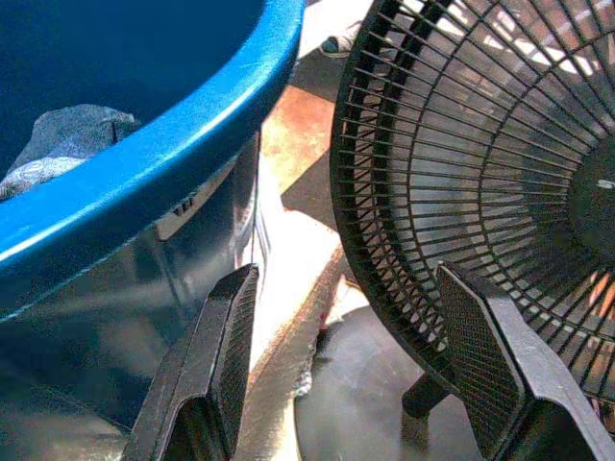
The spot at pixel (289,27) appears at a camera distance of 11.2 cm.
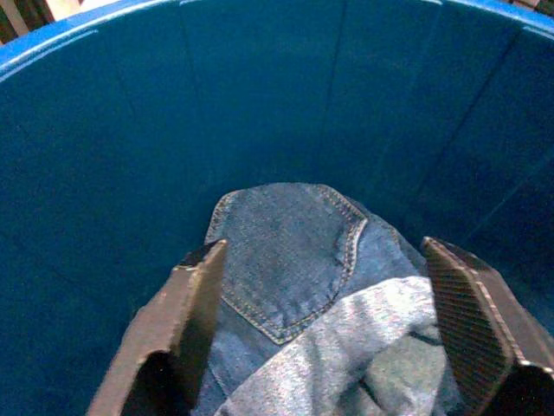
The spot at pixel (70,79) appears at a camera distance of 15.5 cm.
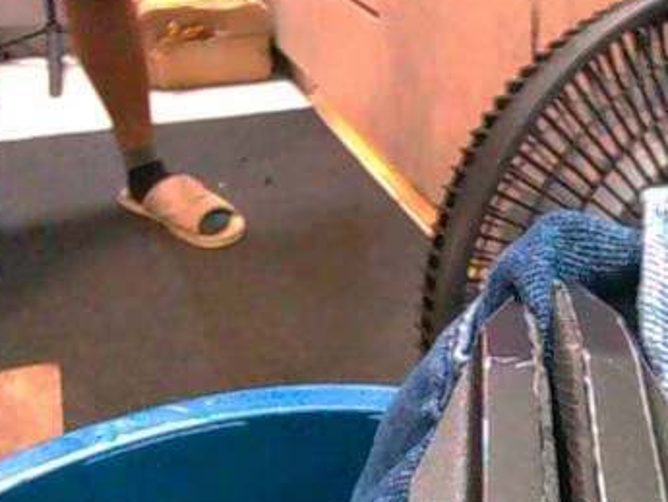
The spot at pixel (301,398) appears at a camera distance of 28.6 cm.
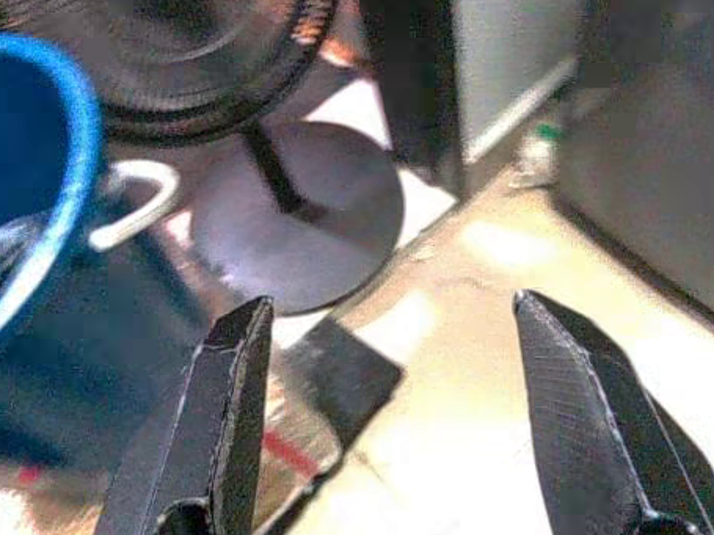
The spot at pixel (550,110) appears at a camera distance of 90.1 cm.
